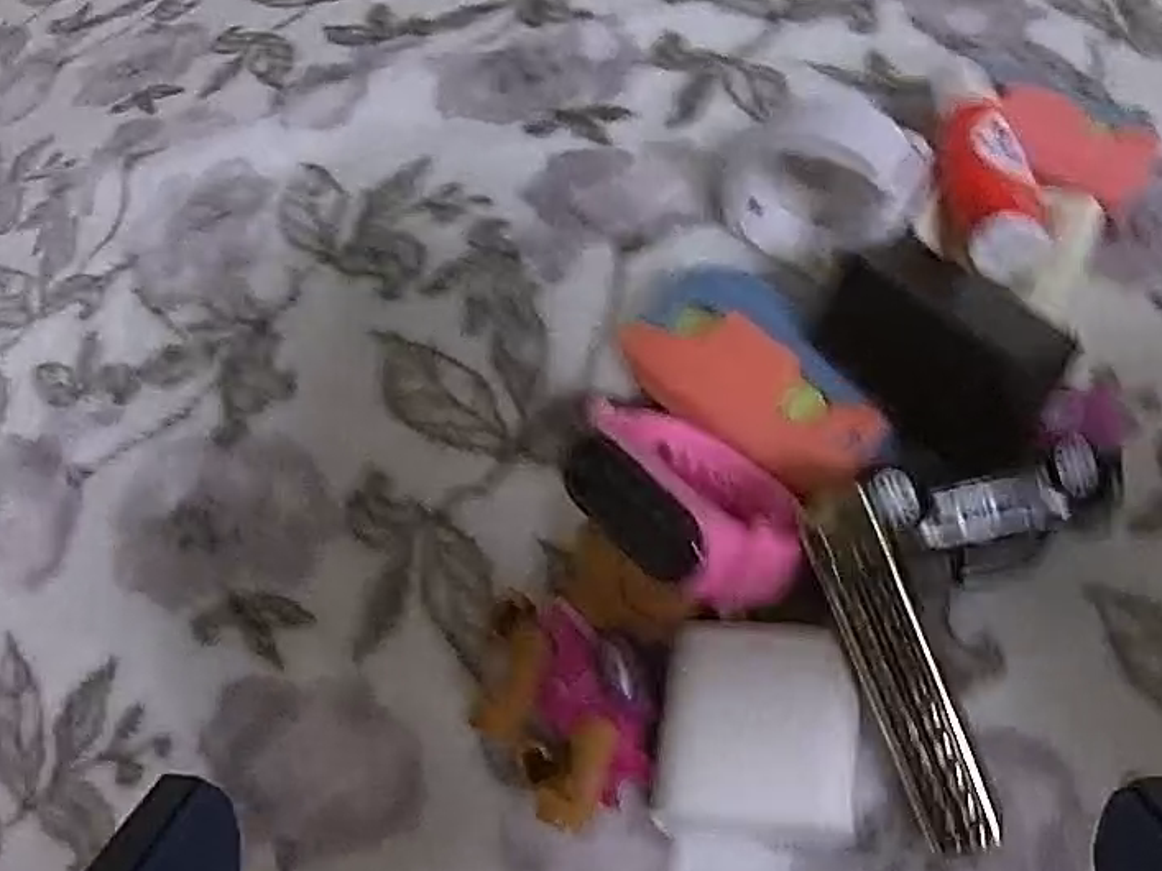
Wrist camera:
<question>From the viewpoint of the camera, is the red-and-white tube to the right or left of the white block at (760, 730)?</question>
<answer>Right.</answer>
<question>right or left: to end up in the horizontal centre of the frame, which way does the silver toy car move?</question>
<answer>Left.</answer>
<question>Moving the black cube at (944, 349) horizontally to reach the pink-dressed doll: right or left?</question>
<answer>Left.</answer>
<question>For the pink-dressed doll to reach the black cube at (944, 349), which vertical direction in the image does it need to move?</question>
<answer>Up.</answer>
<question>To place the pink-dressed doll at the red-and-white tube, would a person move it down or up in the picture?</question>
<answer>Up.</answer>
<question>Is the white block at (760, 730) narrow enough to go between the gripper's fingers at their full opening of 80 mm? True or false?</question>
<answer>True.</answer>
